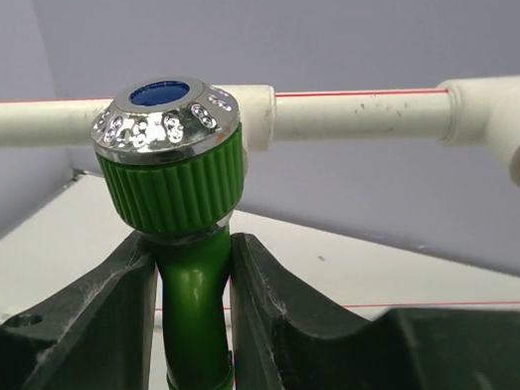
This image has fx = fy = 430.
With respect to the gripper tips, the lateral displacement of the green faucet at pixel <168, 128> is 5 mm to the left.
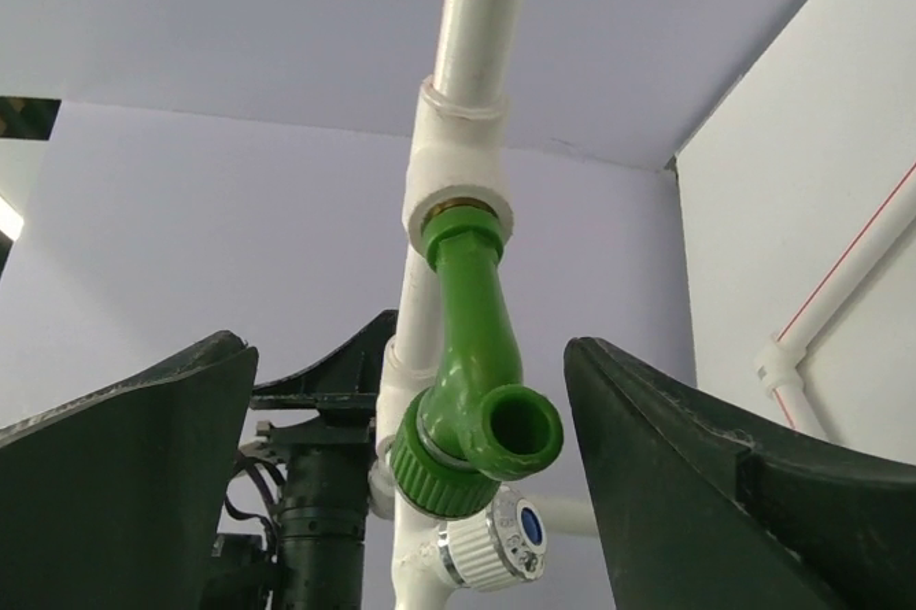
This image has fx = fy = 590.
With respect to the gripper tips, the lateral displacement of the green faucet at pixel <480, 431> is 16 mm to the right.
